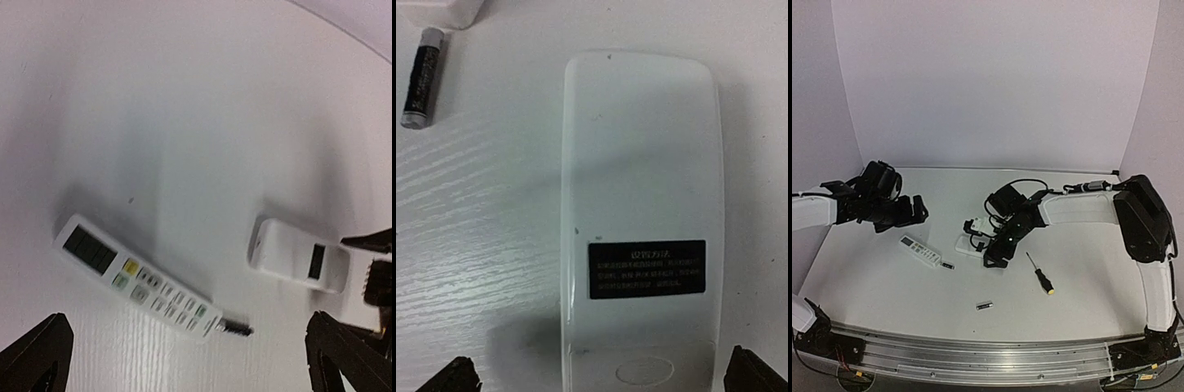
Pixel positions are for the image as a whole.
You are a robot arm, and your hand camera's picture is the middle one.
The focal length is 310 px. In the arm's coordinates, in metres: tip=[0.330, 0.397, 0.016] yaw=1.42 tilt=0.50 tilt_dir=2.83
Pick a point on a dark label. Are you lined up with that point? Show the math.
Dark label: pixel (647, 271)
Where the gripper would land: (599, 377)
Error right in the picture ≈ 0.015 m
Error up in the picture ≈ 0.036 m
Picture right, in the arm's axes = (cos(yaw), sin(yaw)) = (cos(1.42), sin(1.42)) = (0.150, 0.989)
Picture up, in the arm's axes = (-sin(yaw), cos(yaw)) = (-0.989, 0.150)
Move = error right × picture right + error up × picture up = 0.015 × (0.150, 0.989) + 0.036 × (-0.989, 0.150) = (-0.033, 0.020) m
Goal = tip + move = (0.330, 0.397) + (-0.033, 0.020) = (0.297, 0.417) m
Length of the move = √((-0.033)² + 0.020²) = 0.039 m
Lined up (within 0.02 m)? 0.039 ≥ 0.02, so no
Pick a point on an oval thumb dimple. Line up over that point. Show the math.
Oval thumb dimple: pixel (647, 369)
Where the gripper would land: (599, 377)
Error right in the picture ≈ 0.015 m
Error up in the picture ≈ 0.002 m
Picture right, in the arm's axes = (cos(yaw), sin(yaw)) = (cos(1.42), sin(1.42)) = (0.150, 0.989)
Picture up, in the arm's axes = (-sin(yaw), cos(yaw)) = (-0.989, 0.150)
Move = error right × picture right + error up × picture up = 0.015 × (0.150, 0.989) + 0.002 × (-0.989, 0.150) = (0.000, 0.015) m
Goal = tip + move = (0.330, 0.397) + (0.000, 0.015) = (0.330, 0.412) m
Length of the move = √(0.000² + 0.015²) = 0.015 m
Lined up already (within 0.02 m)? 0.015 < 0.02, so yes
